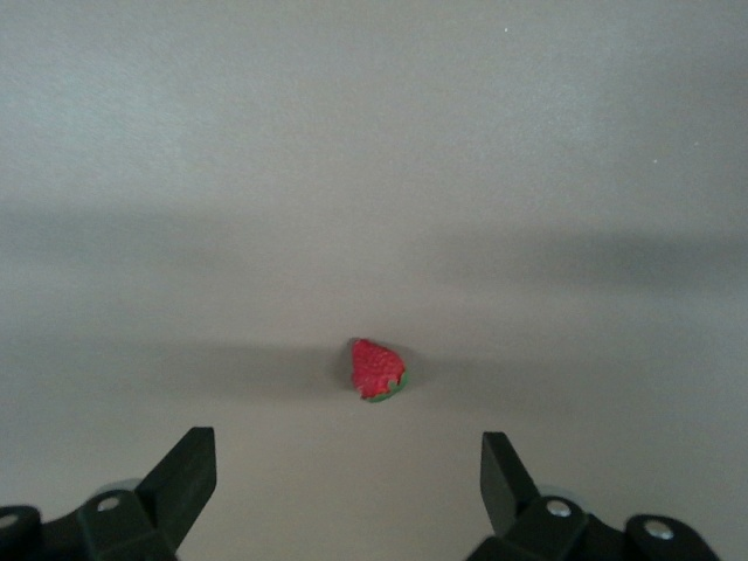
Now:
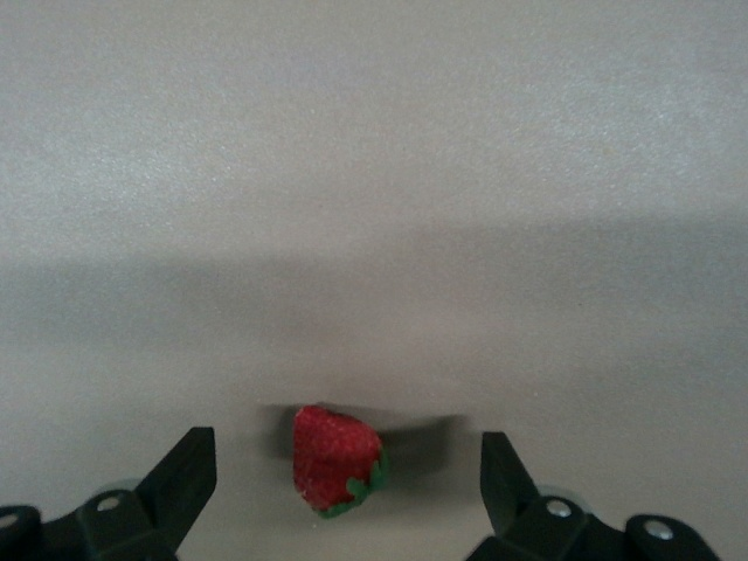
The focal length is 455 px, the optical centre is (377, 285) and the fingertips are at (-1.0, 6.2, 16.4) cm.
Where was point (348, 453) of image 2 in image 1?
[387, 367]
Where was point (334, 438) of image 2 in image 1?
[378, 358]
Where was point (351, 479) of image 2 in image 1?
[387, 383]
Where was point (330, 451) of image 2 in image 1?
[374, 365]
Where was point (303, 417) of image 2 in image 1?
[355, 346]
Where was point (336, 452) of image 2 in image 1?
[378, 366]
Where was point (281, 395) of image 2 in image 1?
[335, 330]
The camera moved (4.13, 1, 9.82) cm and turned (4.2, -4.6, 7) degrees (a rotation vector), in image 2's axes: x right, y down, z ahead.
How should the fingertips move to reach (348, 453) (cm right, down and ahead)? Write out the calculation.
In image 1: (387, 367)
Lens distortion: small
Without the rotation = (387, 367) rotated by (-4.2, 4.6, -7) degrees = (436, 398)
Parallax in x = 436 - 348 = 88 px
Pixels from centre = 436 - 377 = 59 px
Depth = (focal length · move right - pixels from centre · move ahead) / parallax = (455 · 4.13 - 59 · 9.82) / 88 = (1879.15 - 579.38) / 88 = 1299.77 / 88 = 14.8 cm
Right of the camera = (x - centre x) · depth / focal length = (348 - 377) · 14.8 / 455 = -0.9 cm
Down from the camera = (y - centre y) · depth / focal length = (453 - 285) · 14.8 / 455 = 5.5 cm
Offset = (right, down, depth) - fingertips = (-0.9, 5.5, 14.8) - (-1.0, 6.2, 16.4) = (0.1, -0.7, -1.6) cm
Between the fingers? yes
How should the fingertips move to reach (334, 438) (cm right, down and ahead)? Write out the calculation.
In image 1: (378, 358)
Lens distortion: small
Without the rotation = (378, 358) rotated by (-4.2, 4.6, -7) degrees = (426, 390)
Parallax in x = 426 - 334 = 92 px
Pixels from centre = 426 - 377 = 49 px
Depth = (focal length · move right - pixels from centre · move ahead) / parallax = (455 · 4.13 - 49 · 9.82) / 92 = (1879.15 - 481.18) / 92 = 1397.97 / 92 = 15.2 cm
Right of the camera = (x - centre x) · depth / focal length = (334 - 377) · 15.2 / 455 = -1.4 cm
Down from the camera = (y - centre y) · depth / focal length = (438 - 285) · 15.2 / 455 = 5.1 cm
Offset = (right, down, depth) - fingertips = (-1.4, 5.1, 15.2) - (-1.0, 6.2, 16.4) = (-0.4, -1.1, -1.2) cm
Between the fingers? maybe
